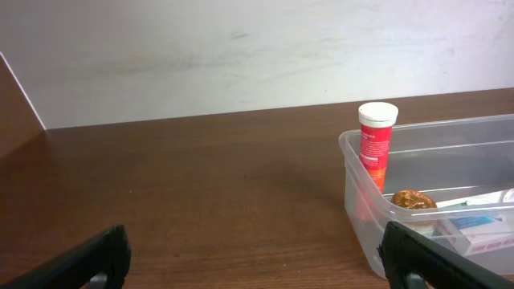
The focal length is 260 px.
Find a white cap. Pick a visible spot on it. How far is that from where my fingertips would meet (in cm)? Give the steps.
Where the fingertips would meet: pixel (254, 237), depth ≈ 9.5 cm
White cap: pixel (377, 112), depth ≈ 24.2 cm
Forward = object depth − fingertip depth = 24.2 − 9.5 = 14.7 cm
Right of the fingertips ≈ 11.3 cm
Down from the fingertips ≈ -6.4 cm
Distance = √(forward² + right² + down²) = √(14.7² + 11.3² + (-6.4)²) = 19.6 cm
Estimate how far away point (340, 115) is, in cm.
56.3
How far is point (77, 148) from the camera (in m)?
0.541
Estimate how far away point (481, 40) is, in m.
0.549
